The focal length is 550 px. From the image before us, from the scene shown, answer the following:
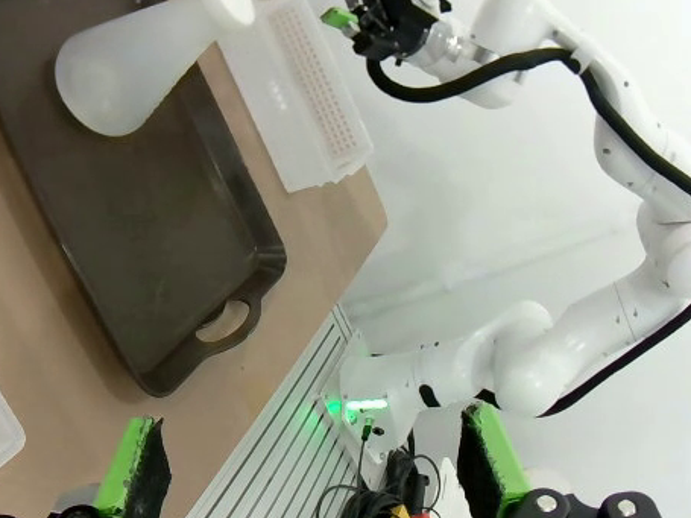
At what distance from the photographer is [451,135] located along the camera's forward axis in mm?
1634

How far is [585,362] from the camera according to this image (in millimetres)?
817

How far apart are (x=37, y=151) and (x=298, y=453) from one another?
64.5 cm

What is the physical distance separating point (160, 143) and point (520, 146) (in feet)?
4.245

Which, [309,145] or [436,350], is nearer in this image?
[309,145]

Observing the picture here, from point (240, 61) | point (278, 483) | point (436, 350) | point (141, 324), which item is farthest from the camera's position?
point (436, 350)

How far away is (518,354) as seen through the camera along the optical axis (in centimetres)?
86.4

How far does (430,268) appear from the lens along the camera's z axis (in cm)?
182.3

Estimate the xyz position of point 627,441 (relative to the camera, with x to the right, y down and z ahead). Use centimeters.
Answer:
(94.7, 59.4, 159.7)

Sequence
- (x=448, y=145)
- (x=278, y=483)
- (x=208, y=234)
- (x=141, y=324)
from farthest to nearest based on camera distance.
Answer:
1. (x=448, y=145)
2. (x=278, y=483)
3. (x=208, y=234)
4. (x=141, y=324)

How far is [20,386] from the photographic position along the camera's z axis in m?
0.326

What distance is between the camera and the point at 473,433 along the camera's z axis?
0.429 ft

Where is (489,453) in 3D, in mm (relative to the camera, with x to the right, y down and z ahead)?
(34, 44, 119)

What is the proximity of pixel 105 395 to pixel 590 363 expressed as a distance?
72.3 cm

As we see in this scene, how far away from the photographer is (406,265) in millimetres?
1845

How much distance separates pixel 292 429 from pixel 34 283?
0.581 meters

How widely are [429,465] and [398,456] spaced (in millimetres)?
144

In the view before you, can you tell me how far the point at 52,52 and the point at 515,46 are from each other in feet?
1.790

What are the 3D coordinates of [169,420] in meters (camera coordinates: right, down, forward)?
(-0.150, 0.140, 0.445)

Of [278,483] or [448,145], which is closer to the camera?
[278,483]

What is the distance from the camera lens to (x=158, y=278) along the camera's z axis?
0.481m

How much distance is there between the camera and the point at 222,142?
604mm

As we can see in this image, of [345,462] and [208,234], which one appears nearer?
[208,234]
